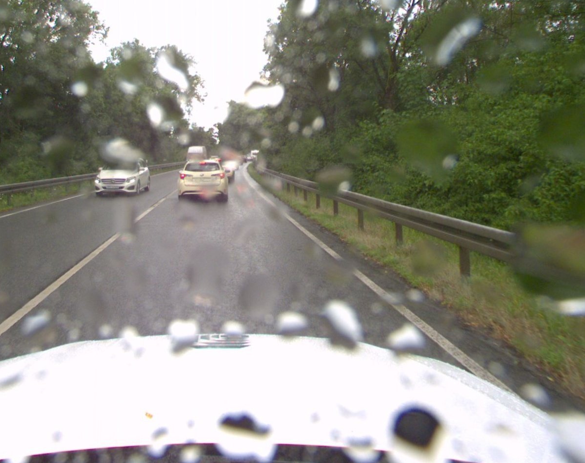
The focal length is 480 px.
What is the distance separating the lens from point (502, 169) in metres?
8.27

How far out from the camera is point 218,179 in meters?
15.6

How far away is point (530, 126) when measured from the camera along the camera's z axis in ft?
25.9

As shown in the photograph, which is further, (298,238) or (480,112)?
(480,112)

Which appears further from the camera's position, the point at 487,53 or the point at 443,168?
the point at 487,53

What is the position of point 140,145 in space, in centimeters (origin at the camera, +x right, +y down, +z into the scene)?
(-1834, -983, 5356)

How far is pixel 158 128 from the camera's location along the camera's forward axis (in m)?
53.6

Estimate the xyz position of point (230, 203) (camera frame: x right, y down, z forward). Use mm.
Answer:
(-2156, -898, 15585)

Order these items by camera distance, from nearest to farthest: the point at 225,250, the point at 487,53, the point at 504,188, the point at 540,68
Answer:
the point at 225,250 → the point at 504,188 → the point at 540,68 → the point at 487,53

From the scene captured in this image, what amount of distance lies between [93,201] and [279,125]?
1172 inches

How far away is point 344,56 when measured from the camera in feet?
54.7

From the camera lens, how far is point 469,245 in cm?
570

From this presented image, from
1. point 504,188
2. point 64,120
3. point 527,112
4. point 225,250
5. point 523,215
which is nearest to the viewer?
point 523,215

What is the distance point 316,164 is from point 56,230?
13.0m

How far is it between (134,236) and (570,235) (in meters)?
6.86

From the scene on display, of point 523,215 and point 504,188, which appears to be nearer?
point 523,215

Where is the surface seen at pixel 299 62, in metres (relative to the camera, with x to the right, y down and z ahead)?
(0.17, -6.81, 19.05)

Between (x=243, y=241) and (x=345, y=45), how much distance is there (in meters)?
11.7

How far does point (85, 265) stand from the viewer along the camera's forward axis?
650 cm

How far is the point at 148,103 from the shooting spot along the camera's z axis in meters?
48.4

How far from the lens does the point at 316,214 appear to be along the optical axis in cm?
1192

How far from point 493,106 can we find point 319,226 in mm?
4117

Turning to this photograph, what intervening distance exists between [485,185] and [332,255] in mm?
3246
